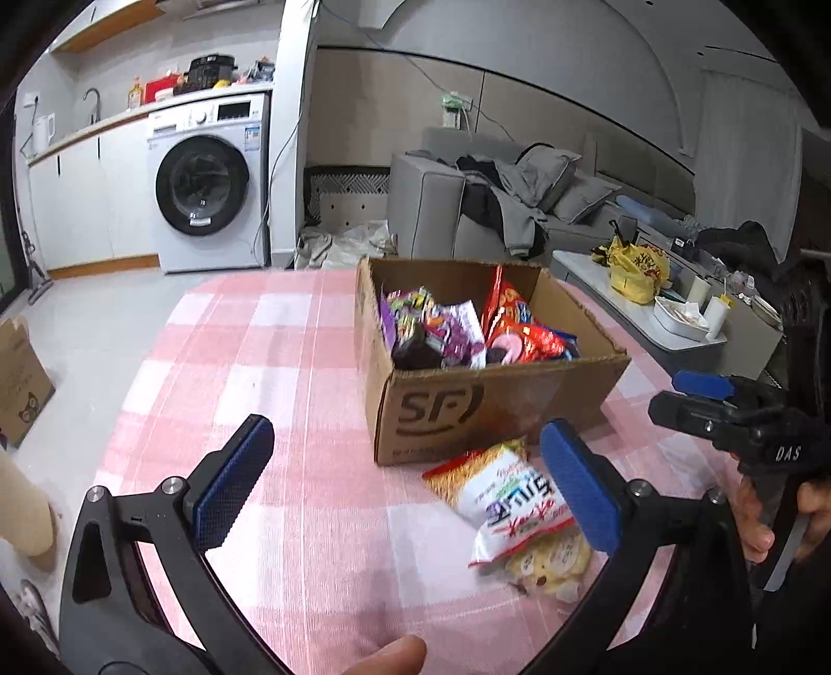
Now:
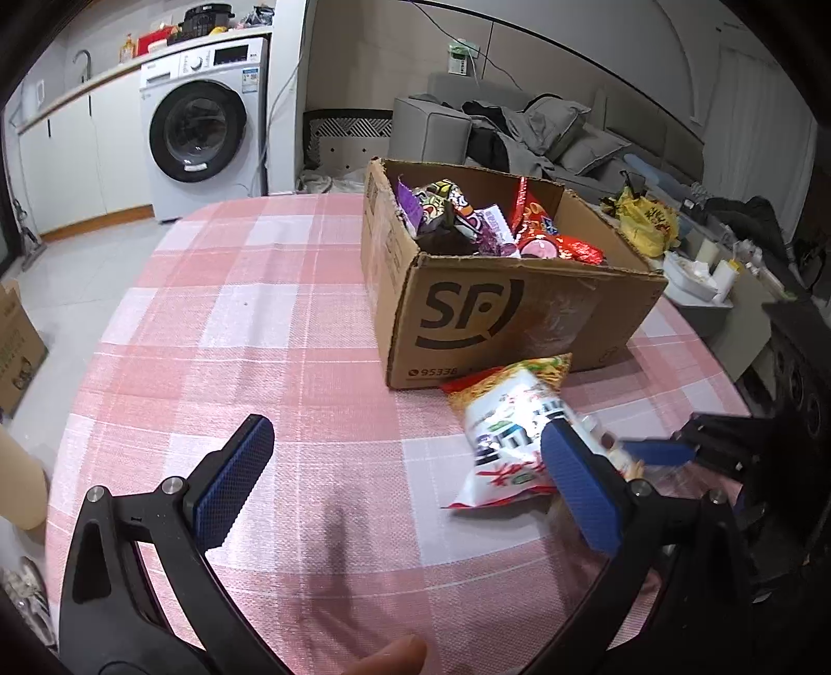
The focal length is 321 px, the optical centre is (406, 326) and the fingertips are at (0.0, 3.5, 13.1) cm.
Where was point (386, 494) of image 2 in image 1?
[375, 550]
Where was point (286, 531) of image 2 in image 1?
[293, 578]
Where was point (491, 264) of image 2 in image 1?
[453, 377]
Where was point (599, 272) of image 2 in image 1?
[554, 368]
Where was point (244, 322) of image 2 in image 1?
[253, 402]
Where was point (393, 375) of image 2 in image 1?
[380, 455]
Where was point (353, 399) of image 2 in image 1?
[347, 473]
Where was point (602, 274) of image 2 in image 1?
[557, 369]
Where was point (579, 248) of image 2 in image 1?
[544, 339]
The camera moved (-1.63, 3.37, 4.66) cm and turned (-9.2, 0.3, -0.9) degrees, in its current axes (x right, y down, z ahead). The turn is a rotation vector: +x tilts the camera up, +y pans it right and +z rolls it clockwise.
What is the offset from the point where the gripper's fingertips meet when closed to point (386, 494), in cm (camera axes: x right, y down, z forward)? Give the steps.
Same point in image 1: (375, 550)
Lens distortion: too large to triangulate
Estimated depth ≈ 18.4 cm
Right of the camera ≈ -1.3 cm
Down from the camera ≈ 10.7 cm
Offset = (right, down, depth) - fingertips = (-1.3, 10.7, 18.4) - (0.0, 3.5, 13.1) = (-1.3, 7.2, 5.3) cm
Between the fingers? no
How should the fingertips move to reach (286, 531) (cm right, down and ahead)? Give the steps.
Same point in image 1: (293, 578)
Lens distortion: too large to triangulate
Estimated depth ≈ 15.2 cm
Right of the camera ≈ -7.1 cm
Down from the camera ≈ 12.2 cm
Offset = (right, down, depth) - fingertips = (-7.1, 12.2, 15.2) - (0.0, 3.5, 13.1) = (-7.1, 8.7, 2.1) cm
Between the fingers? no
